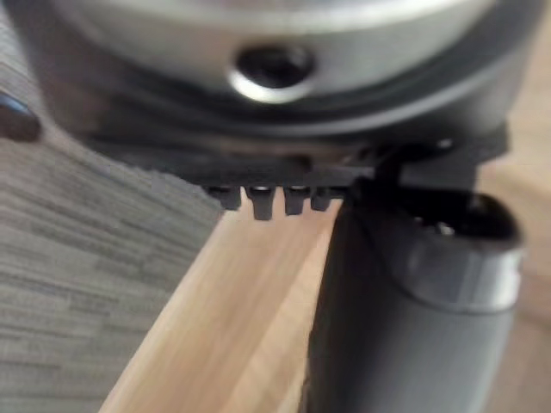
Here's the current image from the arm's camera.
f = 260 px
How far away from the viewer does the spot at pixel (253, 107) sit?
~48 mm.

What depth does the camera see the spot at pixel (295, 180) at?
~77 mm.

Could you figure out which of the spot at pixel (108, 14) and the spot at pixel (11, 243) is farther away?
The spot at pixel (11, 243).

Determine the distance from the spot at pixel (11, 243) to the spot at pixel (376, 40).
~711 mm.

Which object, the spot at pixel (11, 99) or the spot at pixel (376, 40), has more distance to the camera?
The spot at pixel (11, 99).

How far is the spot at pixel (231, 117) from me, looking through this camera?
~49 mm.

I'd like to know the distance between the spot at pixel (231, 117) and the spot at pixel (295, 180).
~32 mm.

